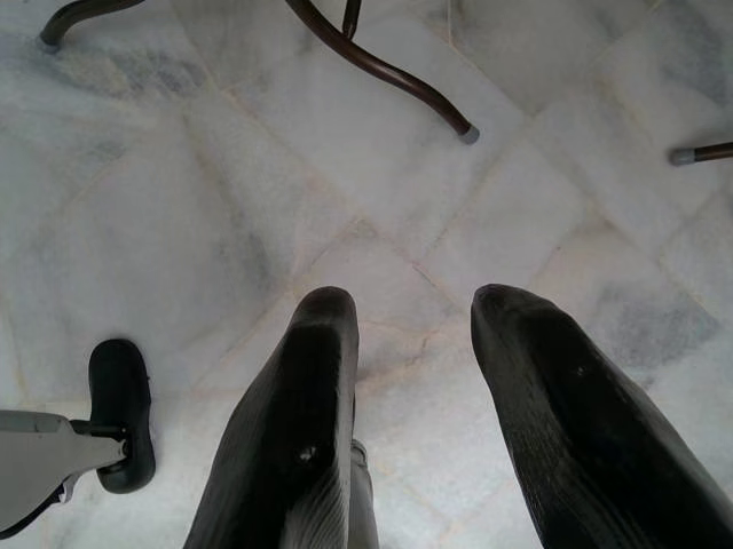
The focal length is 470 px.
the point at (280, 188) vs the point at (383, 66), which is further away

the point at (280, 188)

At what distance from the camera does the point at (365, 230) appear in inches? Roughly is fine.

26in

How far does the camera sit from the point at (396, 205) in inches? Roughly is fine.

27in

How far into the scene is the point at (79, 244), counting from the camera in inches? Roughly is fine.

25in

Would you say the marble floor near (207, 206) sits under 60in away from the camera?

yes

So how far away from us is the point at (221, 96) in this picture in inches? Roughly is fine.

27in

Give me the depth of the point at (504, 41). Measure in inches. Roughly is fine.

29in

